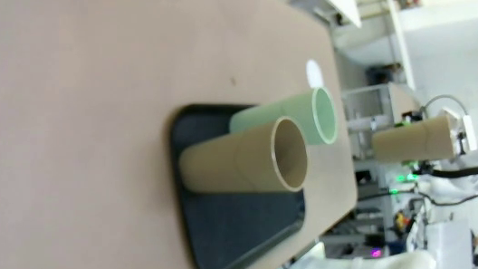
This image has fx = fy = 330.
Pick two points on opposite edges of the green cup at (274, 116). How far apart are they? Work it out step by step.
True size: about 16.8 cm
Opposite edges: (233, 116), (336, 116)
Size in pixels = 336 - 233 = 103 px
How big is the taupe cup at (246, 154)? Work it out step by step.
True size: about 16.8 cm
Opposite edges: (180, 157), (307, 153)
Size in pixels = sqrt((307 - 180)^2 + (157 - 153)^2) = 127 px
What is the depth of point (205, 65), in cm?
49.7
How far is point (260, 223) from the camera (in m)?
0.580
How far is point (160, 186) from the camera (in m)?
0.406
